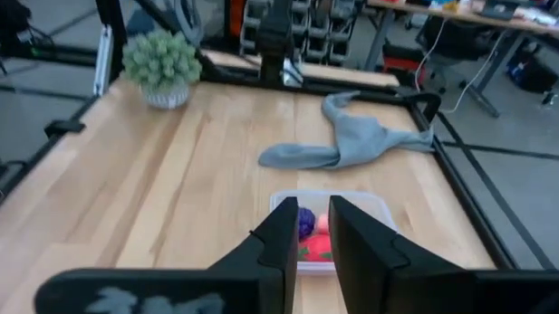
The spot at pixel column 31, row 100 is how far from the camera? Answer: Around 23.1 inches.
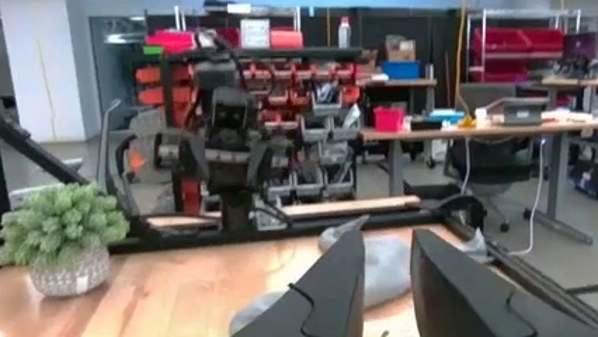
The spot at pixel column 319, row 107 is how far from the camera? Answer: Around 90.0 inches.
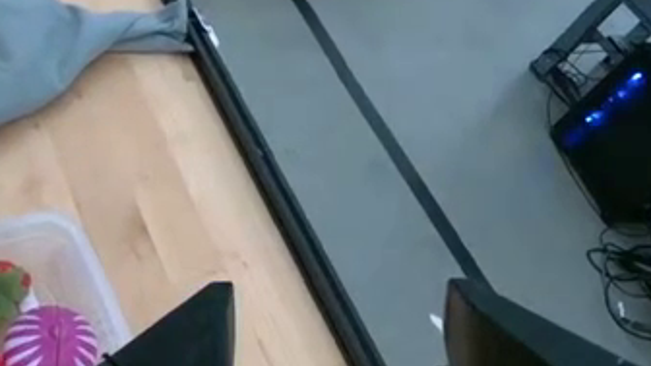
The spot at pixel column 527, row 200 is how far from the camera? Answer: Around 88.1 inches.
